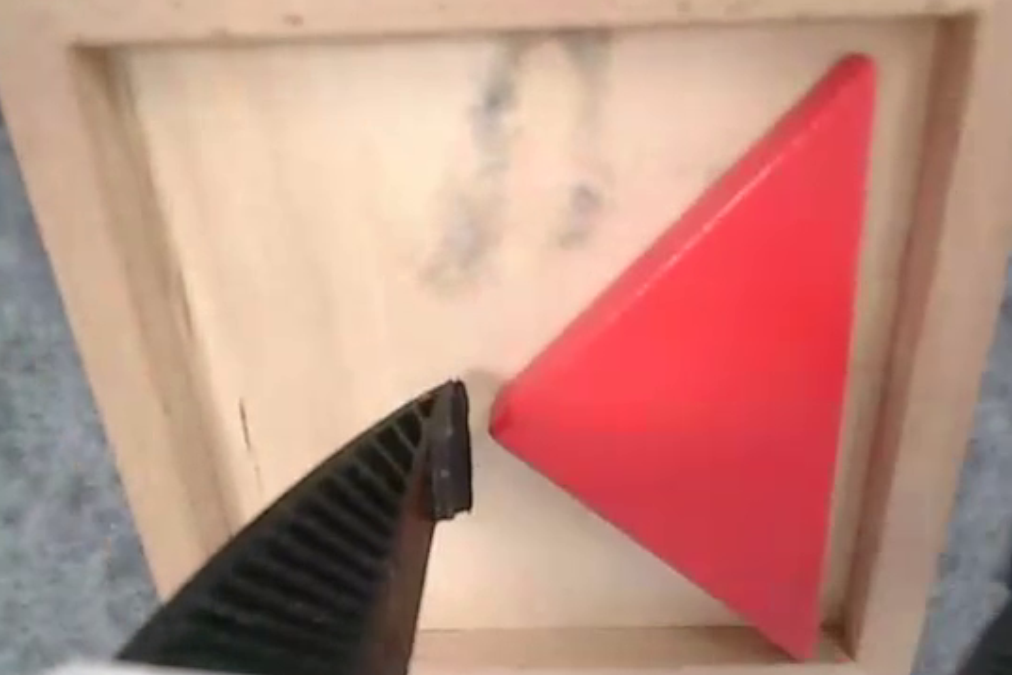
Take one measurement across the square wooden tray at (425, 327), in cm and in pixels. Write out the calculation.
True size ≈ 13.6 cm
Opposite edges: (75, 341), (1000, 305)
Size in pixels = √((1000 - 75)² + (341 - 305)²) = 926 px
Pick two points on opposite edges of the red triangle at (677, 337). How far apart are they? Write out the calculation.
True size ≈ 4.2 cm
Opposite edges: (568, 324), (849, 358)
Size in pixels = √((849 - 568)² + (358 - 324)²) = 283 px
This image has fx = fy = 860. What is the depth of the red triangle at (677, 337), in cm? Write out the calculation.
Distance = focal length × true size / size in pixels = 860 × 4.2 / 283 = 12.8 cm
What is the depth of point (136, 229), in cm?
12.6
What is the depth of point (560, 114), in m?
0.124
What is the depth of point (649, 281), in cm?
12.3
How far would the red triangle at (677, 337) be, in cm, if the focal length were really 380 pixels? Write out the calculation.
Distance = focal length × true size / size in pixels = 380 × 4.2 / 283 = 5.6 cm
